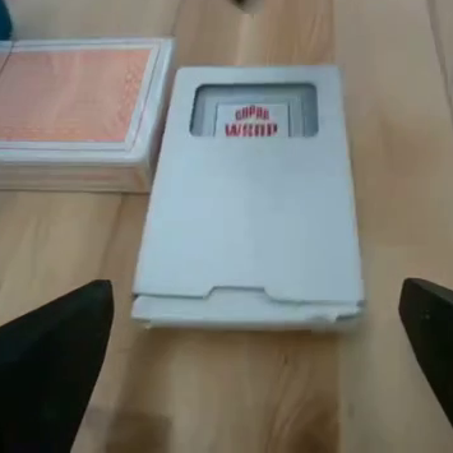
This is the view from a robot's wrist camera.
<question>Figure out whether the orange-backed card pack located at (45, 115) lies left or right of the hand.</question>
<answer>The orange-backed card pack located at (45, 115)? left.</answer>
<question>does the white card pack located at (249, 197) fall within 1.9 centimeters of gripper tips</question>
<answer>No</answer>
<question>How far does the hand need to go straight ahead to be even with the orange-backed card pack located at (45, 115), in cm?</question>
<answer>I'd say 5.9 centimeters.</answer>
